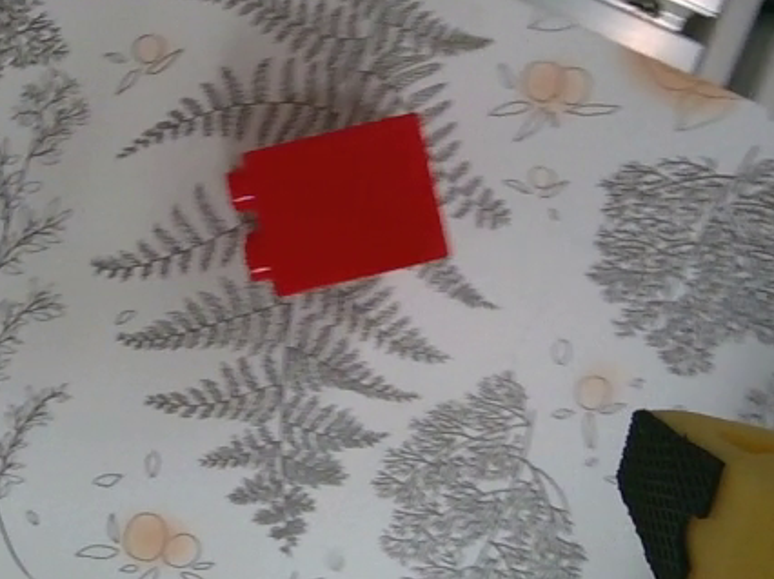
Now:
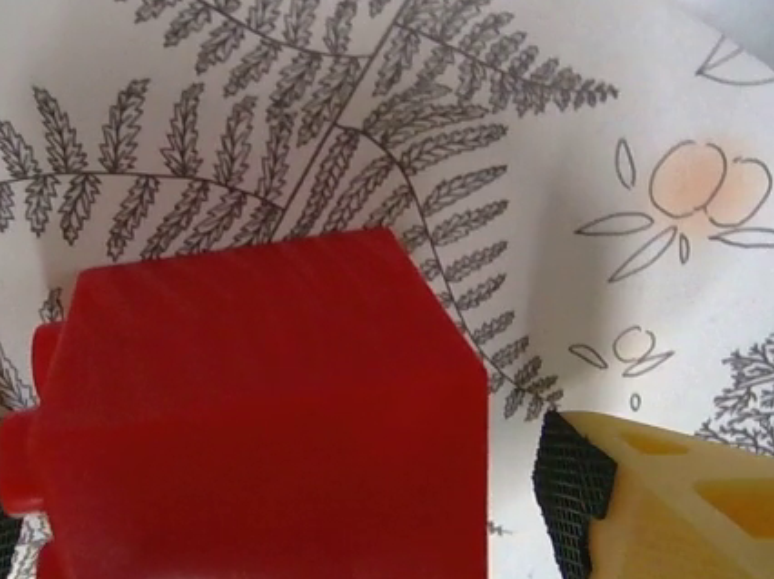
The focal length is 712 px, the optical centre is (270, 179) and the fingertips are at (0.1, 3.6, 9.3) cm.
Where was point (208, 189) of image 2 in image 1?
[301, 107]
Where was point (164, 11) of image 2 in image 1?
[274, 27]
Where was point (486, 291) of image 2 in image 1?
[450, 150]
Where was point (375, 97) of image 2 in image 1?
[373, 55]
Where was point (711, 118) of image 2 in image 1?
[544, 49]
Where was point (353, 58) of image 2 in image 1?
[360, 39]
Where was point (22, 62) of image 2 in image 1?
[216, 57]
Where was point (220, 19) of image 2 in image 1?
[299, 28]
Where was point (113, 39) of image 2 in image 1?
[253, 42]
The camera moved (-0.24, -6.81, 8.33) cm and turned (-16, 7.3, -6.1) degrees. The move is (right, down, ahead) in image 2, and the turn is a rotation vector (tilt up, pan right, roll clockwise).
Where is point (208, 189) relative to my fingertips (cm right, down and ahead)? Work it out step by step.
Match in image 1: (301, 107)
Lens distortion: small
With the camera's turn undone = (301, 107) rotated by (16, -7.3, 6.1) degrees = (228, -107)
Disparity in y = -107 - 189 = -296 px
Pixels from centre = -107 - 179 = -286 px
Depth = (focal length * move down - pixels from centre * move ahead) / disparity = (712 * (-6.81) - (-286) * 8.33) / (-296) = (-4848.72 - (-2382.38)) / (-296) = -2466.34 / (-296) = 8.3 cm
Right of the camera = (x - centre x) * depth / focal length = (208 - 270) * 8.3 / 712 = -0.7 cm
Down from the camera = (y - centre y) * depth / focal length = (189 - 179) * 8.3 / 712 = 0.1 cm
From the fingertips = (right, down, depth) - fingertips = (-0.7, 0.1, 8.3) - (0.1, 3.6, 9.3) = (-0.8, -3.5, -1.0) cm
If I closed now, would that point be between the fingertips? no
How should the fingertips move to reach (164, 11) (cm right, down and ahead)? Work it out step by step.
Match in image 1: (274, 27)
Lens distortion: small
With the camera's turn undone = (274, 27) rotated by (16, -7.3, 6.1) degrees = (207, -206)
Disparity in y = -206 - 11 = -217 px
Pixels from centre = -206 - 179 = -385 px
Depth = (focal length * move down - pixels from centre * move ahead) / disparity = (712 * (-6.81) - (-385) * 8.33) / (-217) = (-4848.72 - (-3207.05)) / (-217) = -1641.67 / (-217) = 7.6 cm
Right of the camera = (x - centre x) * depth / focal length = (164 - 270) * 7.6 / 712 = -1.1 cm
Down from the camera = (y - centre y) * depth / focal length = (11 - 179) * 7.6 / 712 = -1.8 cm
From the fingertips = (right, down, depth) - fingertips = (-1.1, -1.8, 7.6) - (0.1, 3.6, 9.3) = (-1.2, -5.4, -1.7) cm
If I closed now, would that point be between the fingertips? no
